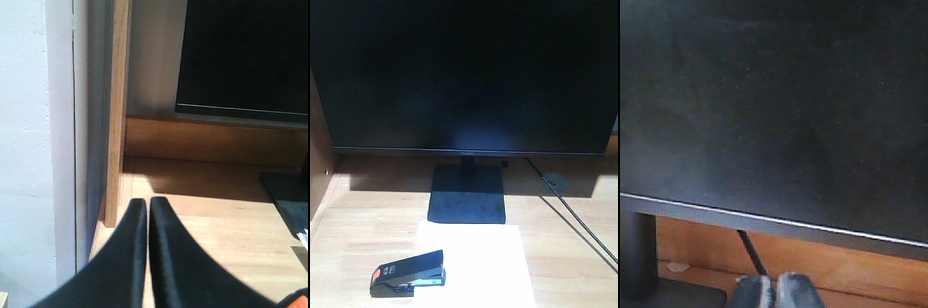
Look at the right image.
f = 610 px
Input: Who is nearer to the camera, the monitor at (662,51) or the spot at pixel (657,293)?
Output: The monitor at (662,51)
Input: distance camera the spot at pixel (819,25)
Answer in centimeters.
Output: 37.6 centimeters
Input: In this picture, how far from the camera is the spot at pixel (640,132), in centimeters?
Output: 43.0 centimeters
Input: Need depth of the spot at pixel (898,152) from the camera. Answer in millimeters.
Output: 387 millimeters
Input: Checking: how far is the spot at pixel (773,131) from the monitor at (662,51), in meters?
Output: 0.090 meters
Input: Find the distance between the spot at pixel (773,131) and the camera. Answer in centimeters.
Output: 40.4 centimeters
